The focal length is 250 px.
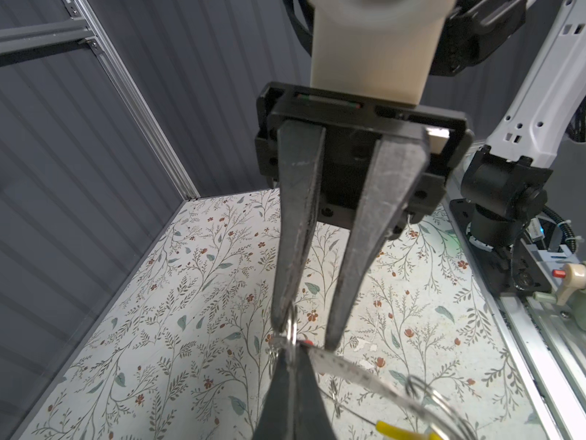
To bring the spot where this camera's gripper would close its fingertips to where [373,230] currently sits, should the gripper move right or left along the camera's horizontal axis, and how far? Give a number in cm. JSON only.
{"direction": "right", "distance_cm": 3.1}

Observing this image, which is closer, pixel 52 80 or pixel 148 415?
pixel 148 415

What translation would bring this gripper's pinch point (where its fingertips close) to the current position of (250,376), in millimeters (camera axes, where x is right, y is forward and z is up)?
(-61, 267, -162)

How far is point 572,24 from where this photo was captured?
0.846 ft

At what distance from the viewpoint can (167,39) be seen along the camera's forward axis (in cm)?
58.1

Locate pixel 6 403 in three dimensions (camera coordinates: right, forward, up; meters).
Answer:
(-0.478, 0.408, -0.285)

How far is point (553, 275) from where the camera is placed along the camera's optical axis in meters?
0.29

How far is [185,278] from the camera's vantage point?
546 millimetres

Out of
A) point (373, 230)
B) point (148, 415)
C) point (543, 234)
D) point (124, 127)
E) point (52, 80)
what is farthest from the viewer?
point (124, 127)

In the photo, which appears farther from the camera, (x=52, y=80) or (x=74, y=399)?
(x=52, y=80)

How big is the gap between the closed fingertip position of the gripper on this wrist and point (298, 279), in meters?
0.03

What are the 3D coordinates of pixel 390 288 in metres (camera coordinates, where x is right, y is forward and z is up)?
(0.158, 0.402, -0.103)

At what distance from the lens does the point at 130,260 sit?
0.64m

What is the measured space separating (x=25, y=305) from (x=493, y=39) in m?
0.72

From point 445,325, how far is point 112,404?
1.686ft

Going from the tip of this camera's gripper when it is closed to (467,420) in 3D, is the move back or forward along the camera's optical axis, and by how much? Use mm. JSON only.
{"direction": "forward", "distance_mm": 174}

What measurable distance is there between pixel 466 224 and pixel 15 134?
2.724 ft

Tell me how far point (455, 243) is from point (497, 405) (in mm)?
228

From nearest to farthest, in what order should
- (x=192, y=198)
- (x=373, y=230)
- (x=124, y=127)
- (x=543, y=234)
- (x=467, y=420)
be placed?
1. (x=373, y=230)
2. (x=467, y=420)
3. (x=543, y=234)
4. (x=124, y=127)
5. (x=192, y=198)

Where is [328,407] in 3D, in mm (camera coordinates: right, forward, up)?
(44, 309, -219)

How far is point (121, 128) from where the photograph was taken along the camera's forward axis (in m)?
0.65

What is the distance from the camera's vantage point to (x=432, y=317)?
353 mm

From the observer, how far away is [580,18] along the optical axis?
0.825ft

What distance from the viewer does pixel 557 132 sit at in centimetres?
28.6

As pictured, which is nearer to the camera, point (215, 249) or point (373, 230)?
point (373, 230)

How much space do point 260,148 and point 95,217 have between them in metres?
0.62

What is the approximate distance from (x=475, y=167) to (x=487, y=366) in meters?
0.24
